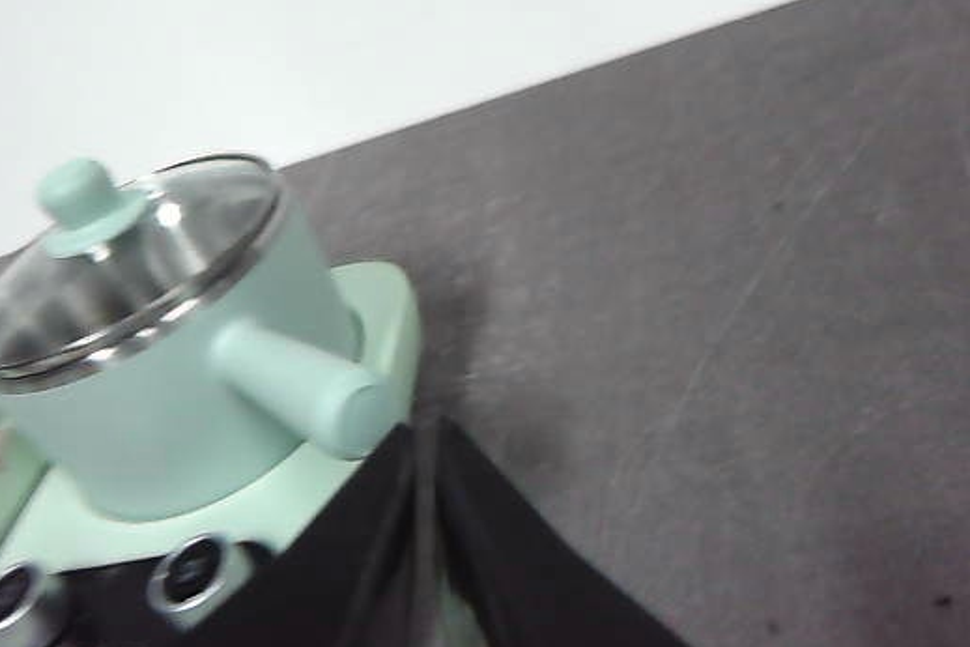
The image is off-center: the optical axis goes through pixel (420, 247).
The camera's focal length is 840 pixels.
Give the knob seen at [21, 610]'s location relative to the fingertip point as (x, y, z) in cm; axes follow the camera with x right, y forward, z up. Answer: (-15.1, 19.5, -10.7)
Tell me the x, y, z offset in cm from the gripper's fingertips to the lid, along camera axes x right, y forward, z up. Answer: (-12.5, 24.5, 2.9)
